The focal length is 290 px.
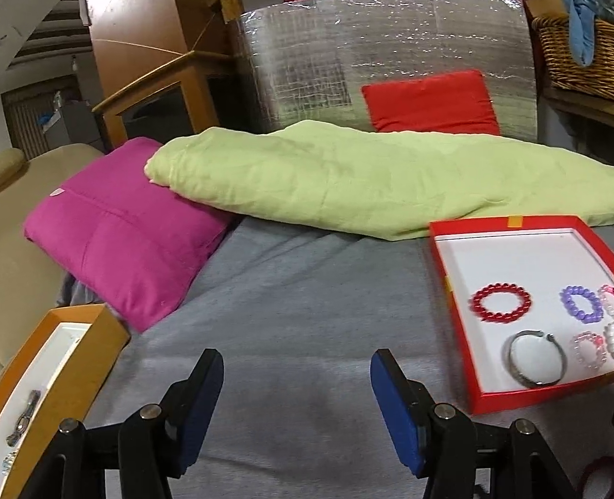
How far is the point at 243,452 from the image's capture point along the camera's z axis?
7.27 inches

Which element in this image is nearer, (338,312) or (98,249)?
(338,312)

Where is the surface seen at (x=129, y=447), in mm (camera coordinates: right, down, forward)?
(-43, 47, 49)

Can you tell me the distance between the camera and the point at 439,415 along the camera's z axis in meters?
0.069

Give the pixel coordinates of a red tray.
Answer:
[458,304]

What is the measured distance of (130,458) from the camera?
0.046m

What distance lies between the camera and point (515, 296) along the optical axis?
254 mm

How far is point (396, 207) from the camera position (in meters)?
0.386

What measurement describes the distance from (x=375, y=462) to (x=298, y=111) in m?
1.003

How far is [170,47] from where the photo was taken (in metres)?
0.660

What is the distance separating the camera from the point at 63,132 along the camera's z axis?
2.748 meters

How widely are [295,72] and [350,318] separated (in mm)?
878

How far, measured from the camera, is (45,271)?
395mm

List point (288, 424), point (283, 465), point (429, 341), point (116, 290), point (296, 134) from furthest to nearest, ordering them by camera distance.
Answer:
point (296, 134) > point (116, 290) > point (429, 341) > point (288, 424) > point (283, 465)

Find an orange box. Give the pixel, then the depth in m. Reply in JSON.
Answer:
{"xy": [71, 381], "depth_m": 0.230}

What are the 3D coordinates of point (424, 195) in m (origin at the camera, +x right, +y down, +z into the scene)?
(0.167, -0.080, 0.389)

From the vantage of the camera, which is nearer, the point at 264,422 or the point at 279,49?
the point at 264,422

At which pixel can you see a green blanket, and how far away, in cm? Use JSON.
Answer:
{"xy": [390, 180], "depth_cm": 40.3}

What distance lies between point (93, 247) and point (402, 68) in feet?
3.152

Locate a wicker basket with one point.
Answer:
[605, 61]

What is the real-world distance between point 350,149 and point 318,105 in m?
0.519
